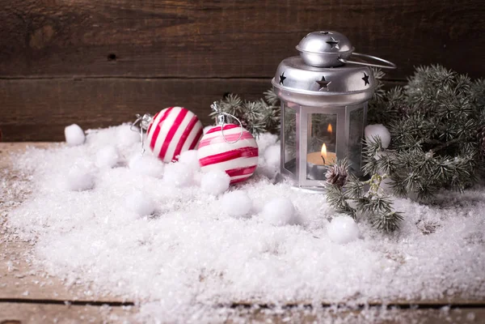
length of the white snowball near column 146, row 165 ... 47 mm
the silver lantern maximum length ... 196 mm
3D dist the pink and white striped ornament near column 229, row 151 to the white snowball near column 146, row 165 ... 121 mm
